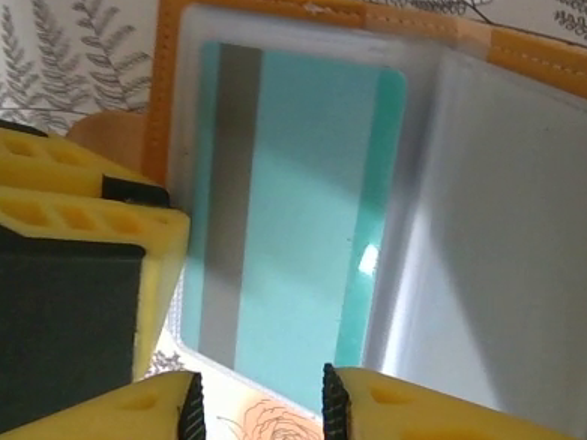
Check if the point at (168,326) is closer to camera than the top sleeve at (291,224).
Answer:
No.
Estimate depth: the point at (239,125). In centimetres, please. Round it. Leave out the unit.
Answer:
14
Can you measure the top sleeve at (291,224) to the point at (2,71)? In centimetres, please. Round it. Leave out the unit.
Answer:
13
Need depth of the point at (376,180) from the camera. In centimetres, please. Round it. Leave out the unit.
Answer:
13
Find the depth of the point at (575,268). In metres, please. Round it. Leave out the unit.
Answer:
0.11
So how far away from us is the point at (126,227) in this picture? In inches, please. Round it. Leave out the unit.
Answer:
5
